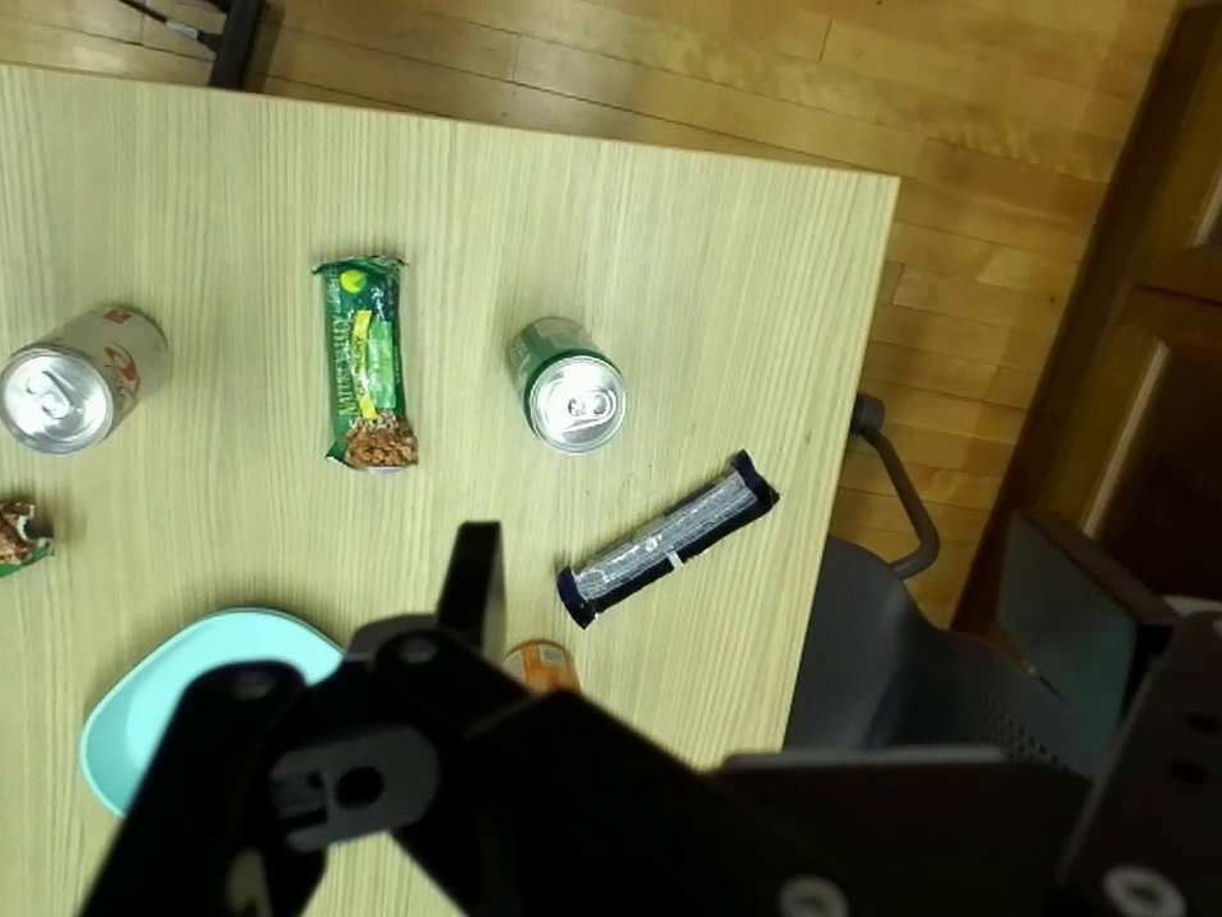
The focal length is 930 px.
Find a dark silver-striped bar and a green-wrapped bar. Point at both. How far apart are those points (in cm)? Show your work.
Dark silver-striped bar: pixel (668, 541), depth ≈ 63.0 cm
Green-wrapped bar: pixel (364, 364), depth ≈ 54.5 cm
Difference across the image ≈ 21.7 cm
Depth difference = 63.0 − 54.5 = 8.5 cm
Distance = √(difference across the image² + depth difference²) = √(21.7² + 8.5²) = 23.3 cm
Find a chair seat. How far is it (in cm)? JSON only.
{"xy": [864, 636], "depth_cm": 100.6}
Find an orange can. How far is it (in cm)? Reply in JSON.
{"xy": [542, 665], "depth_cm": 63.7}
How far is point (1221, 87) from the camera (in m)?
1.087
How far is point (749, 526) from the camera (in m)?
0.649
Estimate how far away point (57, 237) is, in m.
0.523
